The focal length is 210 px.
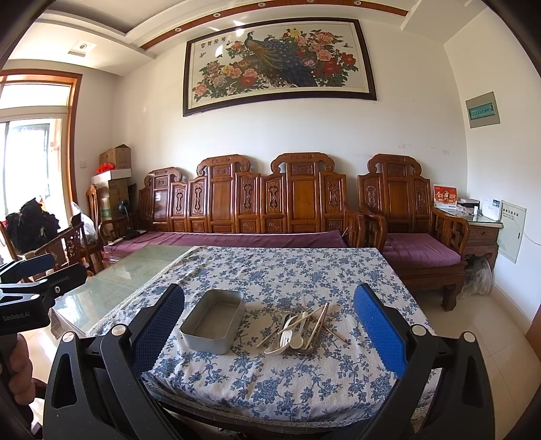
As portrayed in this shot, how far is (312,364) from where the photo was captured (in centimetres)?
37.6

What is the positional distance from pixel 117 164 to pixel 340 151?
7.619 feet

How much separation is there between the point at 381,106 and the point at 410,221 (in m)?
1.032

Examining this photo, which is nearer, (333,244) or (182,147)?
(333,244)

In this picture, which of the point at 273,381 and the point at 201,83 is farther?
the point at 201,83

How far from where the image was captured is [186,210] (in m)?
1.886

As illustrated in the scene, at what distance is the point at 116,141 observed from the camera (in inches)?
78.23

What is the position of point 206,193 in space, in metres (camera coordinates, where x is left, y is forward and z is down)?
(0.580, 1.838, -0.321)

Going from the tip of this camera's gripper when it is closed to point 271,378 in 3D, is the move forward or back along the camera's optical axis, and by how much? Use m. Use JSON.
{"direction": "forward", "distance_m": 0.218}

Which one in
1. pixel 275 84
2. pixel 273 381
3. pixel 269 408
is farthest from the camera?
pixel 275 84

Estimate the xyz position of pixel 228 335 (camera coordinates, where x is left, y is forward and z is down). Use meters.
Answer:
(0.094, 0.427, 0.246)

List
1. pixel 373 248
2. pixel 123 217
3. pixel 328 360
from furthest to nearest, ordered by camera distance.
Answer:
1. pixel 123 217
2. pixel 373 248
3. pixel 328 360

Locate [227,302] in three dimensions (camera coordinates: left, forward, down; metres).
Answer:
(0.131, 0.612, 0.229)

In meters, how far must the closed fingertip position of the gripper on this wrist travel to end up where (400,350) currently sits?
0.087

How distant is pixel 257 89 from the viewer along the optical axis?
61.59 inches

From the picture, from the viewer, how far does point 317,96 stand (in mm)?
1494

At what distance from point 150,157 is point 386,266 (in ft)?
7.731

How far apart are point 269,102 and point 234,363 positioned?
73.24 inches

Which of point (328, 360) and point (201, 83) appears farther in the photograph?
point (201, 83)

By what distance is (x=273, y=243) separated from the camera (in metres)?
1.446

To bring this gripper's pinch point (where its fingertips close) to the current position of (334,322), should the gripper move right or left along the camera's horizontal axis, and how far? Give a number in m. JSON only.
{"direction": "right", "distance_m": 0.177}

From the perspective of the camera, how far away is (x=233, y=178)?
5.809ft

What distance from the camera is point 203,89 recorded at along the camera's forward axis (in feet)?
5.381

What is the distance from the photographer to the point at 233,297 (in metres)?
0.604

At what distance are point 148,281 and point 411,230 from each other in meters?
1.849

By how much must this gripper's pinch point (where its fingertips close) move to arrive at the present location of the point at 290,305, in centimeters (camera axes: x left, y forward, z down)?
(-6.5, 47.1, 19.7)

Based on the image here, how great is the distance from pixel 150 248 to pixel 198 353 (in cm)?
93.4
